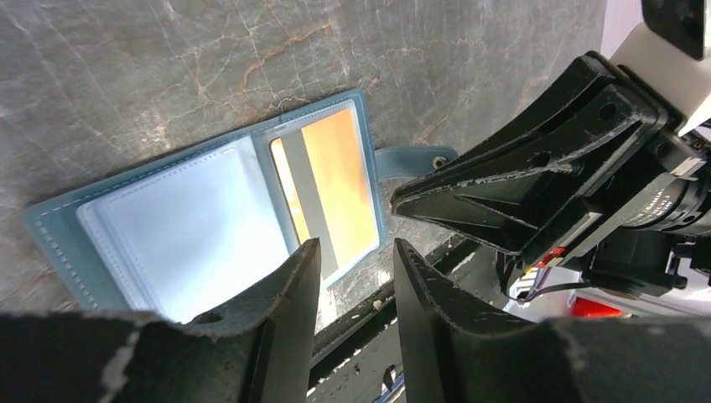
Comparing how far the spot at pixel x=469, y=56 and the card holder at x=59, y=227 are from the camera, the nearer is the card holder at x=59, y=227.
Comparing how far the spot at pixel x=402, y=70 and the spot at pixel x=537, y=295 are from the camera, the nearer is the spot at pixel x=402, y=70.
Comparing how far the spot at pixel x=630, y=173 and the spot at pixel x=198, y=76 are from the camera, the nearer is the spot at pixel x=198, y=76.
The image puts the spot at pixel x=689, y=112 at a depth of 150 mm.
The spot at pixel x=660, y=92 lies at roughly 161 mm from the camera.
